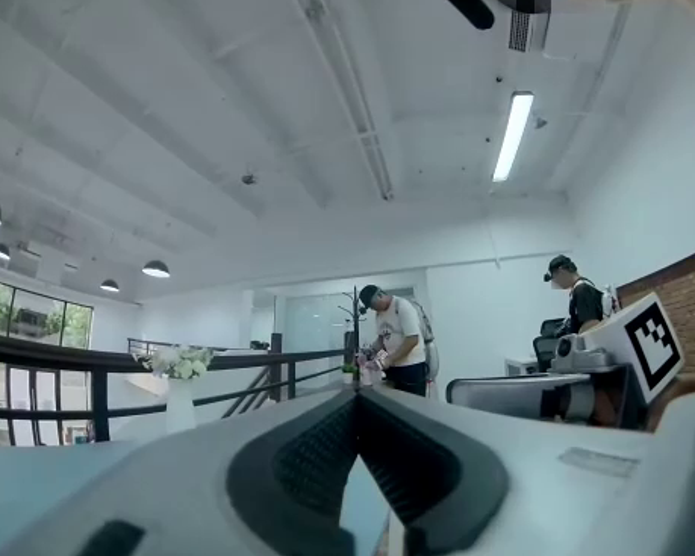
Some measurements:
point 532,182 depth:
2.83m
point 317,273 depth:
3.84m
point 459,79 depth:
1.70m
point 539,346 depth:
1.79m
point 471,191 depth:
3.26m
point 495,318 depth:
2.82m
